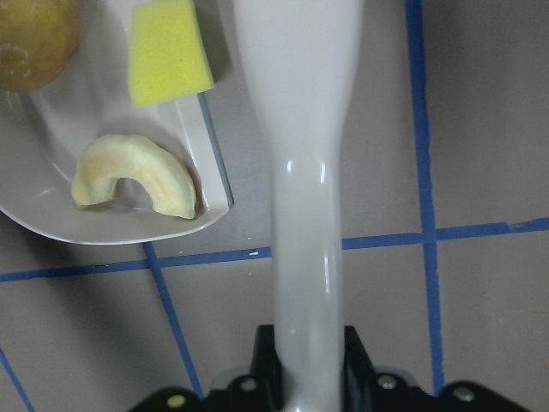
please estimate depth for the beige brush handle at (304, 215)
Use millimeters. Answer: 121 mm
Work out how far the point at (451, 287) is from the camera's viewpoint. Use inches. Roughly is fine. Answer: 12 in
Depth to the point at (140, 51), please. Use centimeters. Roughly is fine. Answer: 27 cm
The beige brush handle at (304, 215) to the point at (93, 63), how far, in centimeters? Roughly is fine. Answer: 26 cm
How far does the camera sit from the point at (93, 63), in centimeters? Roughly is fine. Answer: 30 cm
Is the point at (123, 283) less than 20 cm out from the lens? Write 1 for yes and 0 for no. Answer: 0
